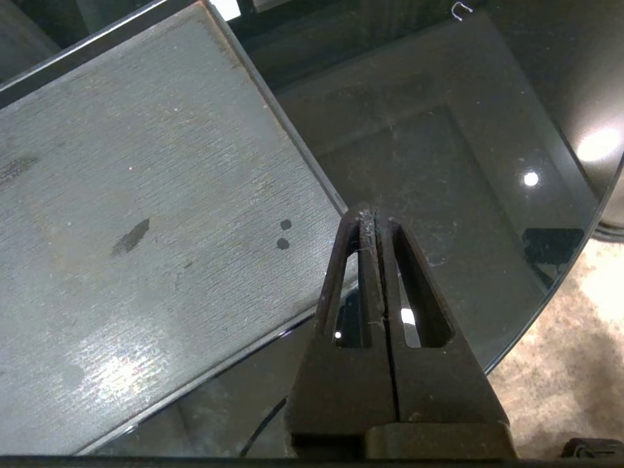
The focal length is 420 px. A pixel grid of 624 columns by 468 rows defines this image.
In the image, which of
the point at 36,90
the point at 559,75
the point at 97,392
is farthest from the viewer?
the point at 36,90

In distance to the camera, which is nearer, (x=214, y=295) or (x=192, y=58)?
(x=214, y=295)

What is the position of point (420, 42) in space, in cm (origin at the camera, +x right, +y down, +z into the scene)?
(7.9, -13.9, 30.3)

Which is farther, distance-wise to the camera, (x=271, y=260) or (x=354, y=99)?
(x=354, y=99)

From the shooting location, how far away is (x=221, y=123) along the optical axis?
29.4cm

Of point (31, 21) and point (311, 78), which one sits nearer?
point (311, 78)

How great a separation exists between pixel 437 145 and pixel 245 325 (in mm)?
173

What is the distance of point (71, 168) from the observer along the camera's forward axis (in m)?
0.297

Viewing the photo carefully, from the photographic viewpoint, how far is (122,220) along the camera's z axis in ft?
0.939

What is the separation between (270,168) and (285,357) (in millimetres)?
122

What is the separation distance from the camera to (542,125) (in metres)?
0.282

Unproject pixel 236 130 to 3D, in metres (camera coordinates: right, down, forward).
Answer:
(-0.051, -0.070, 0.292)

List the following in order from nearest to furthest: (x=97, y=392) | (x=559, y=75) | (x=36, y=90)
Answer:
1. (x=97, y=392)
2. (x=559, y=75)
3. (x=36, y=90)

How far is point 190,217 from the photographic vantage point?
0.926ft

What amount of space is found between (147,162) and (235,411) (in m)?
0.173

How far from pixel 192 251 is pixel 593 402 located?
2.212 ft

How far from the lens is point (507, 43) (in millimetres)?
297

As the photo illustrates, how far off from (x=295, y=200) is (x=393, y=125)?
8.6cm

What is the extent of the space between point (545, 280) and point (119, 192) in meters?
0.283

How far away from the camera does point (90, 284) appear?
10.97 inches

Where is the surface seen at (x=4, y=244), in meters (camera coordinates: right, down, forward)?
(-0.203, 0.007, 0.289)

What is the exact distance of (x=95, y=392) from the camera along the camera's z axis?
0.264m

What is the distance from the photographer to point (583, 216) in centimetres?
26.5
